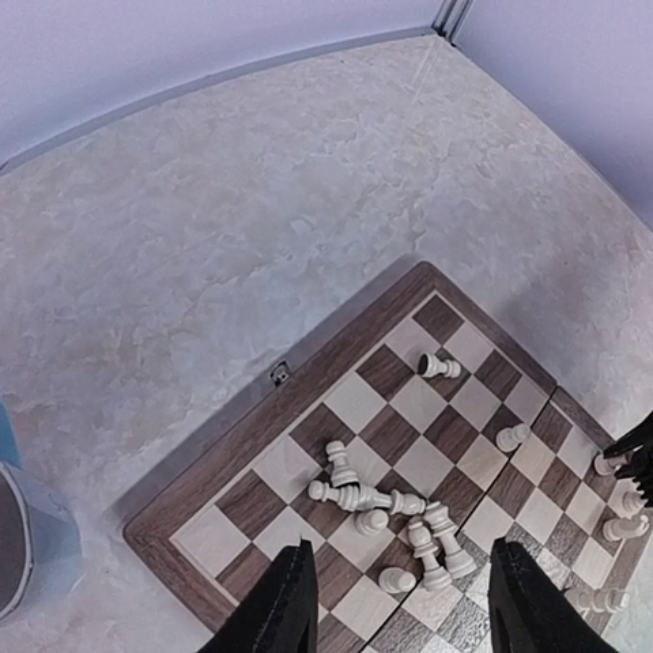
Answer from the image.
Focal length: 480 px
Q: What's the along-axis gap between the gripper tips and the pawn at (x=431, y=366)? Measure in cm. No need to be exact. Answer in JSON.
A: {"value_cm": 21}
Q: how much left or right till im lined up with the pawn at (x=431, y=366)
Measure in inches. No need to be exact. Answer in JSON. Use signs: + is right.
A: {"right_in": 1}
